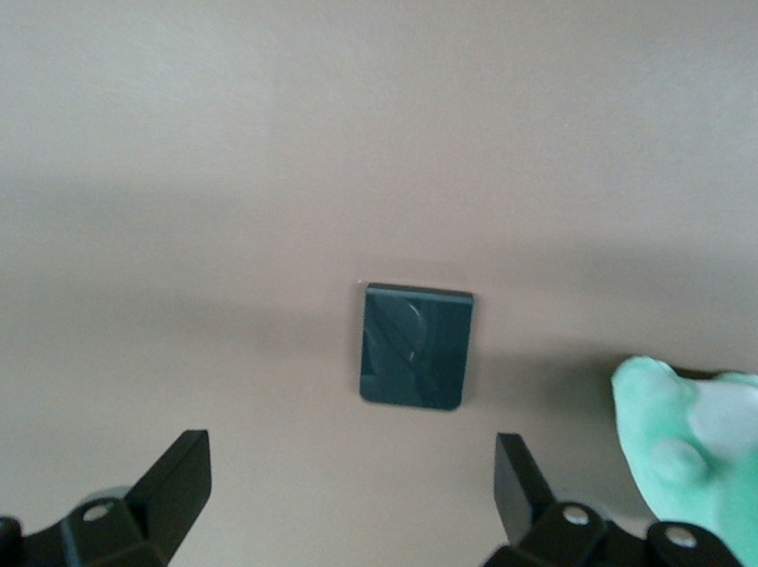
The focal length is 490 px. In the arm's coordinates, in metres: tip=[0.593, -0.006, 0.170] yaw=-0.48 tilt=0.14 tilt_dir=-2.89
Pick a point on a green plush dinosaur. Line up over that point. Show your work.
Green plush dinosaur: pixel (704, 442)
Where the gripper would land: (395, 307)
Error right in the picture ≈ 0.162 m
Error up in the picture ≈ -0.045 m
Picture right, in the arm's axes = (cos(yaw), sin(yaw)) = (cos(-0.48), sin(-0.48)) = (0.887, -0.462)
Picture up, in the arm's axes = (-sin(yaw), cos(yaw)) = (0.462, 0.887)
Move = error right × picture right + error up × picture up = 0.162 × (0.887, -0.462) + (-0.045) × (0.462, 0.887) = (0.123, -0.115) m
Target = tip + move = (0.593, -0.006) + (0.123, -0.115) = (0.716, -0.121) m
Length of the move = √(0.123² + (-0.115)²) = 0.168 m
Already lined up (within 0.02 m)? 0.168 ≥ 0.02, so no
